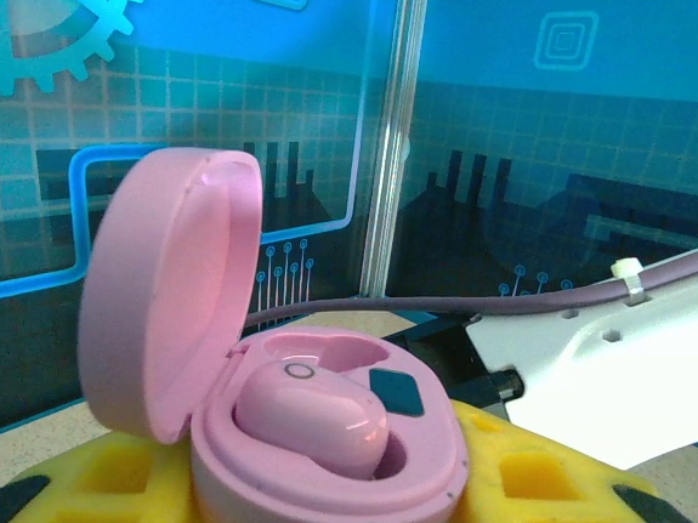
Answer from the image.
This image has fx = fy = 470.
Prompt: On screen, must the lid move down or up to reach the pink earbud?
Response: Down.

Prompt: Which side of the image should the lid move toward to become horizontally centred?
Response: Right.

Prompt: in this photo, which way does the pink earbud have to slide to end up at the pink charging case @ (166, 364): right or left?
Response: Left.

Prompt: Relative to the photo, should the lid be pushed down or up so it arrives at the pink charging case @ (166, 364)?
Response: Down.

